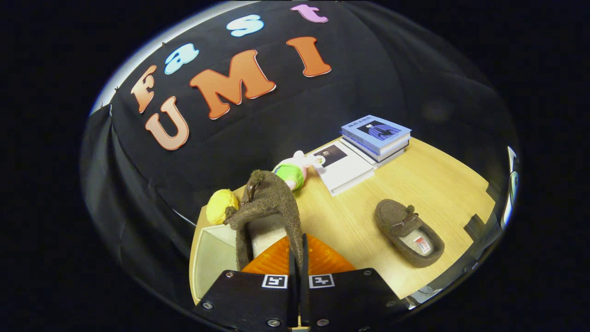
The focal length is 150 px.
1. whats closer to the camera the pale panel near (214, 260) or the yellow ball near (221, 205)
the pale panel
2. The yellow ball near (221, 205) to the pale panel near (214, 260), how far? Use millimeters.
277 mm
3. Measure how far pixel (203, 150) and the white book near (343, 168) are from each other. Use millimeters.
695 mm
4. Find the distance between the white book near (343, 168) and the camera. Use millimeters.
496 mm
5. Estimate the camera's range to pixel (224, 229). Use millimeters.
315 mm
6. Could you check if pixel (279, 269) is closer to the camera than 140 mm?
yes
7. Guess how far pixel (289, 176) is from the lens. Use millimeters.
470 mm
